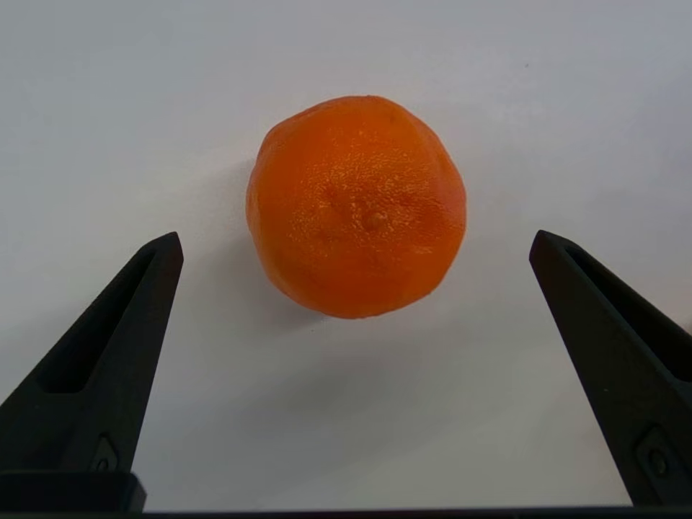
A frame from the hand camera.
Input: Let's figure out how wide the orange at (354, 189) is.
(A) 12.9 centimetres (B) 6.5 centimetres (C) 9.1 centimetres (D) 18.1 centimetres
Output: (B) 6.5 centimetres
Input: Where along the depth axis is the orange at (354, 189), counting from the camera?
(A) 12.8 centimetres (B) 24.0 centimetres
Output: (A) 12.8 centimetres
